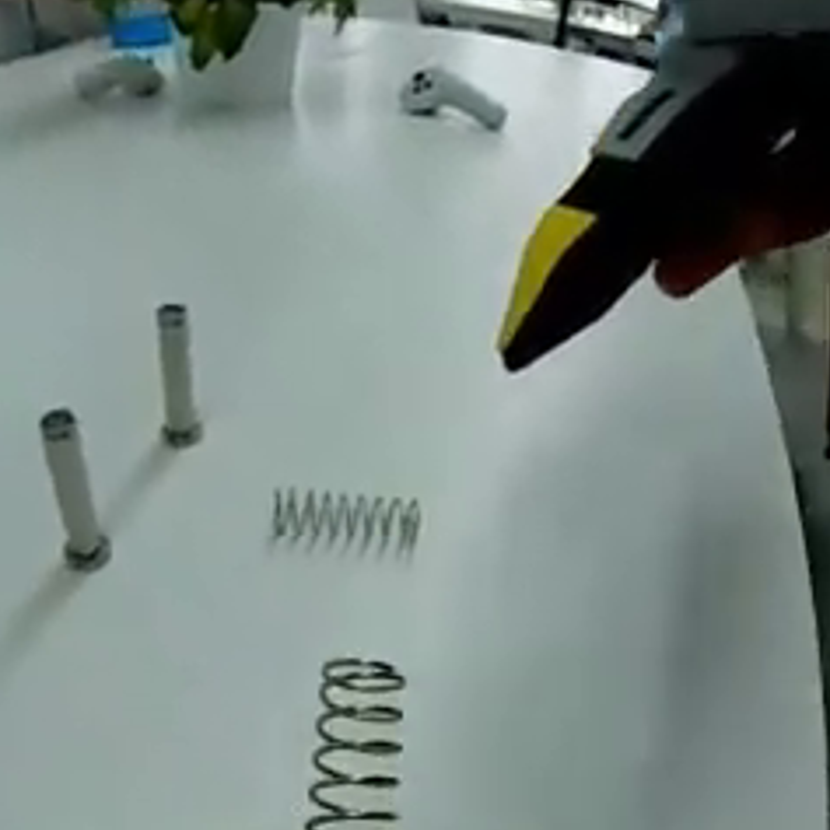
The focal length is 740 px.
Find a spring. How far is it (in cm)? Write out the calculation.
Position in the image: (309, 516)
Edges: (276, 514), (419, 527)
Size in pixels = sqrt((419 - 276)^2 + (527 - 514)^2) = 144 px
Real size ≈ 5.3 cm
Distance from the camera = focal length * real size / size in pixels = 740 * 5.3 / 144 = 27.2 cm
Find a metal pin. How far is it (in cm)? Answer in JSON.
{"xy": [61, 429], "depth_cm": 21.0}
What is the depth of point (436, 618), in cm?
24.2
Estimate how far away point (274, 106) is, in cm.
75.5
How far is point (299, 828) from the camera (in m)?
0.186
